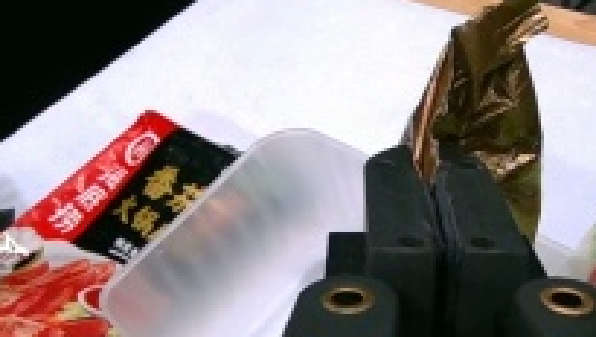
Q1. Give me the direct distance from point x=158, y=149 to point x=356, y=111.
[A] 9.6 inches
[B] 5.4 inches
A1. [B] 5.4 inches

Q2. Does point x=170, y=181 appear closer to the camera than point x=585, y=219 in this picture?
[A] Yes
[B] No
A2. [B] No

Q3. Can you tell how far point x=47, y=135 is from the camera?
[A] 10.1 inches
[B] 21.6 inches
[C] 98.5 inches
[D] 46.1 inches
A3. [B] 21.6 inches

